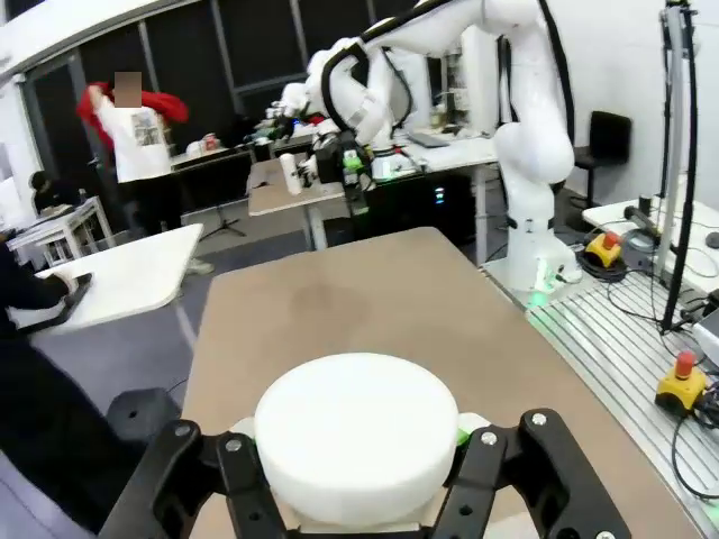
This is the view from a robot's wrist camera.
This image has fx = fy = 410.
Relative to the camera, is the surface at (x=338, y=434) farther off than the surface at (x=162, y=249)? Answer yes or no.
No.
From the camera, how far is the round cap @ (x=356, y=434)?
Around 0.096 m.
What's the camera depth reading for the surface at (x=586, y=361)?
Around 0.722 m.
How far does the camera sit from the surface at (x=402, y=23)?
Around 0.681 m.
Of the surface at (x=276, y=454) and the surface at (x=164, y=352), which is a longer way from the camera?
The surface at (x=164, y=352).
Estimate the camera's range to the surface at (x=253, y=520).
Around 0.078 m.
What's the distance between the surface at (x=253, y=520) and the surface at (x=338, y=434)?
Around 0.030 m.
